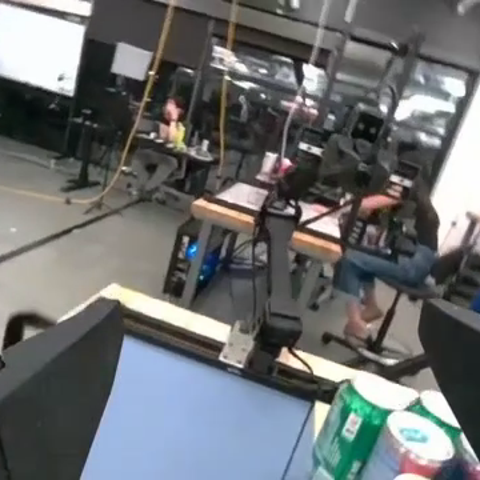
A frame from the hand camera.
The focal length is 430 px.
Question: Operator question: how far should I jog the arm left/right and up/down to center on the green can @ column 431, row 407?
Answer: Right by 16.8 centimeters, down by 21.4 centimeters.

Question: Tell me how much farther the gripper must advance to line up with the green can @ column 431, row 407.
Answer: 21.5 centimeters.

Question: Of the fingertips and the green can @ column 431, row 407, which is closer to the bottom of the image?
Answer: The green can @ column 431, row 407.

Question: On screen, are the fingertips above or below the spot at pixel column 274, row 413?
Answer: Above.

